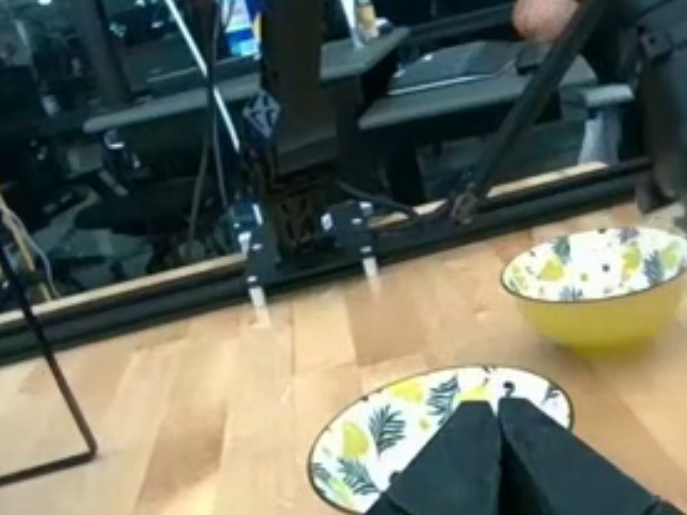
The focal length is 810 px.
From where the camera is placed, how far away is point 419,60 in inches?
61.85

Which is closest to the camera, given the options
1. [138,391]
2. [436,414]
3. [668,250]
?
[436,414]

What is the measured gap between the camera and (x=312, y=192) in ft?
2.479

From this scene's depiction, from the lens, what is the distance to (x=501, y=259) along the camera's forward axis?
0.708 metres

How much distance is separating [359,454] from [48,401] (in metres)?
0.364

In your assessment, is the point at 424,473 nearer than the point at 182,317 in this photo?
Yes

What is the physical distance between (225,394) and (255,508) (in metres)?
0.157

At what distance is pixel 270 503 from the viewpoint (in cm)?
43.6

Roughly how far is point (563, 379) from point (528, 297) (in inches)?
2.14

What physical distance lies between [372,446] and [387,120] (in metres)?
0.883

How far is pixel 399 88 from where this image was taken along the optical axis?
4.590ft

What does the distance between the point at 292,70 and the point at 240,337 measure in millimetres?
223

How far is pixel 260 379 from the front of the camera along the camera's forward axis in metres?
0.594

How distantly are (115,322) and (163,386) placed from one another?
0.573ft

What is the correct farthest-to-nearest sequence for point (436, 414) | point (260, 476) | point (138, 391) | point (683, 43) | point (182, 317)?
point (182, 317) → point (138, 391) → point (260, 476) → point (436, 414) → point (683, 43)

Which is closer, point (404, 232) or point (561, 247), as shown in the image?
point (561, 247)

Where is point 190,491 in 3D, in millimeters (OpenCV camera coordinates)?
(-88, 136, 473)

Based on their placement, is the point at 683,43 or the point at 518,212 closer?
the point at 683,43

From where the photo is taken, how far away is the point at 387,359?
1.872ft

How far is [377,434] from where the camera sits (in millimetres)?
398

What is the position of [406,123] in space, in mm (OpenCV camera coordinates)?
(97, -199, 1211)

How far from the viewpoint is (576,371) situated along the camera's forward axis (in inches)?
19.04

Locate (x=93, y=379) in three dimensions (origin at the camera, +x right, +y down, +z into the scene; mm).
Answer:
(-203, 101, 679)
